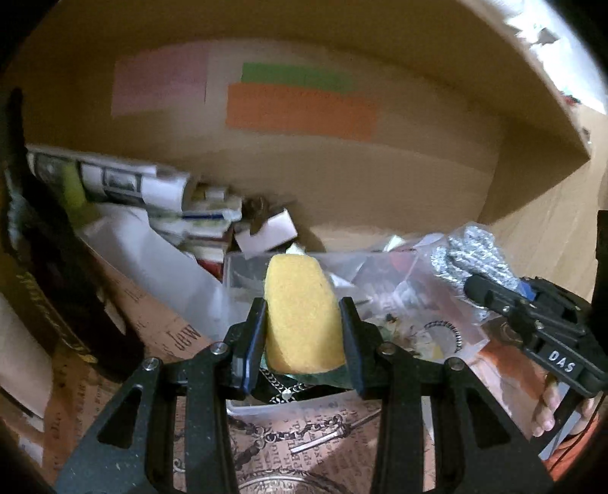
What's the 3D distance point (275, 349) to the yellow sponge @ (300, 315)? -> 0.8 in
Need depth of point (275, 349) from the camera. -> 3.9 in
How much distance separates the camera from the yellow sponge @ (300, 315)? -> 4.1 in
I need to know if point (312, 421) is closer than 3 in to the camera. True or false? -> false
Depth of point (210, 54) from the viewer? -> 7.8 in
